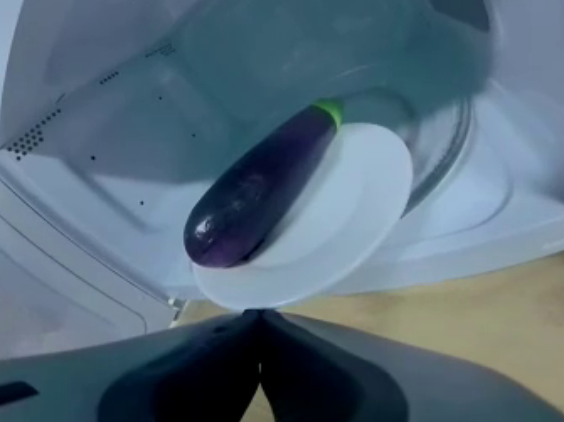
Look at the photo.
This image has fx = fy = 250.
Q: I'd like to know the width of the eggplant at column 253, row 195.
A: It's about 4.0 cm across.
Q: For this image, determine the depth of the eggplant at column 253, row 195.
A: I'd say 13.7 cm.
